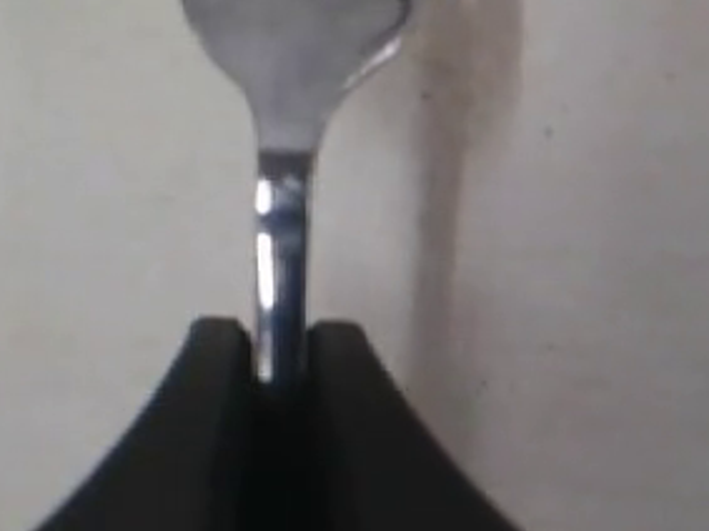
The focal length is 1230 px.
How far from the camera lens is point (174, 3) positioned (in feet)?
0.551

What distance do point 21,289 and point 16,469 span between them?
2.5 centimetres

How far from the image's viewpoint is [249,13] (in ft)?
0.393

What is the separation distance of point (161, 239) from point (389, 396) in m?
0.074

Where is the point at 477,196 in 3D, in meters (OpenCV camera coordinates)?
(0.016, -0.009, 0.159)

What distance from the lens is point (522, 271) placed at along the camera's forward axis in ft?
0.520

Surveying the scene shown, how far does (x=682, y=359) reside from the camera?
0.155 meters

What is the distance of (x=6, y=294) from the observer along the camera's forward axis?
0.574 ft

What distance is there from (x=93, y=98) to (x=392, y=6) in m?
0.065

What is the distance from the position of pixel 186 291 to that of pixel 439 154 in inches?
1.54

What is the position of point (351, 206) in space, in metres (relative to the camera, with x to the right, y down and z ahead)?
(0.000, -0.008, 0.163)

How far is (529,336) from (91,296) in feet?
0.196

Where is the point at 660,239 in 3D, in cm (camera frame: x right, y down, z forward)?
(3.7, -0.4, 15.5)

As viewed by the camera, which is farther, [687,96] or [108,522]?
[687,96]

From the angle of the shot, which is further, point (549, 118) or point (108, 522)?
point (549, 118)

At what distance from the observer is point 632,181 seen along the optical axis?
15.5cm

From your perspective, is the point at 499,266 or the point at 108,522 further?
the point at 499,266

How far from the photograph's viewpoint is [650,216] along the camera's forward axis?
155 mm

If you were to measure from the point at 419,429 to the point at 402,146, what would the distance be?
70 millimetres

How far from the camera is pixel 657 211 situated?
15.5cm

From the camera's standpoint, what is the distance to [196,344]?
0.110 m
